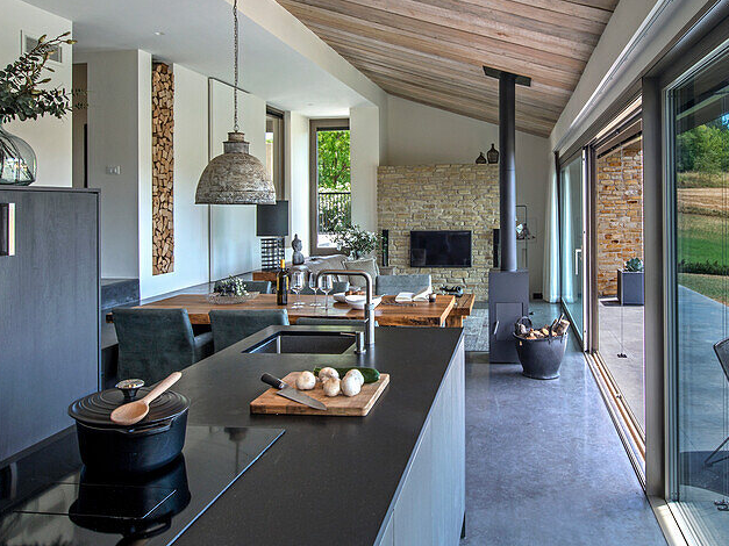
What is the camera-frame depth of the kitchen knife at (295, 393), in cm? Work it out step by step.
Edges: (261, 374), (324, 411)
Actual size across the line of sight: about 18.5 cm
Size in the image = sqrt((324 - 261)^2 + (411 - 374)^2) = 73 px
Focal length: about 620 px
Depth = focal length * actual size / size in the image = 620 * 18.5 / 73 = 157.1 cm
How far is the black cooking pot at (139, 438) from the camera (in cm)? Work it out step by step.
Edges: (68, 414), (188, 414)
Actual size across the line of sight: about 22.1 cm
Size in the image = 188 - 68 = 120 px
Depth = focal length * actual size / size in the image = 620 * 22.1 / 120 = 114.2 cm
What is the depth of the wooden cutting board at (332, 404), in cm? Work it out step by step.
Edges: (261, 393), (381, 394)
Actual size across the line of sight: about 29.7 cm
Size in the image = sqrt((381 - 261)^2 + (394 - 393)^2) = 120 px
Depth = focal length * actual size / size in the image = 620 * 29.7 / 120 = 153.4 cm
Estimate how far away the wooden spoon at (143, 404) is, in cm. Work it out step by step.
Edges: (110, 419), (182, 374)
Actual size across the line of sight: about 15.6 cm
Size in the image = sqrt((182 - 110)^2 + (419 - 374)^2) = 85 px
Depth = focal length * actual size / size in the image = 620 * 15.6 / 85 = 113.8 cm
